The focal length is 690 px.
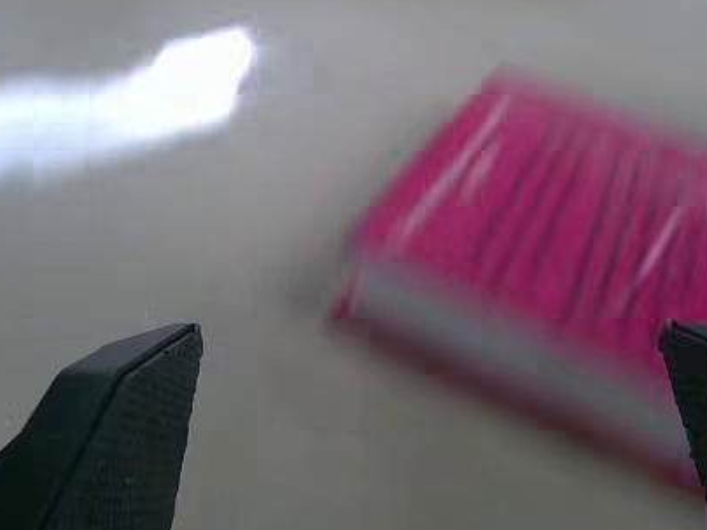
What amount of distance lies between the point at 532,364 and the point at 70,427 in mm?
117

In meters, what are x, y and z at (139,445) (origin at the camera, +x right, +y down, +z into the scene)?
(-0.024, 0.020, 0.077)

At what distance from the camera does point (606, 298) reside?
0.569 ft

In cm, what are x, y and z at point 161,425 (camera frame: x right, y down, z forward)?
(-2.4, 2.0, 8.5)

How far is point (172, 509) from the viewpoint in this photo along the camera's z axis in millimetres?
87

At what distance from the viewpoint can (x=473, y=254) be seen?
17.6 centimetres

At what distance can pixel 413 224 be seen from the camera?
0.587ft

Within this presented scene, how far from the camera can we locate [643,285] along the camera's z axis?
7.11 inches

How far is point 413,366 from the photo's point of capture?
0.559ft

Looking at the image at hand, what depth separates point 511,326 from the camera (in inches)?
6.26

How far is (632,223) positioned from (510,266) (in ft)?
0.17

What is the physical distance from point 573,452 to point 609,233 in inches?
2.73

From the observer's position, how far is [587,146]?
0.23 metres

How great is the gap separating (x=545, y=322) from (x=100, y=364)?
0.361 feet

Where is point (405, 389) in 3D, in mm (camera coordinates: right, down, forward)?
(12, 30, 164)

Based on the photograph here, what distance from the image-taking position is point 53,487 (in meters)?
0.06
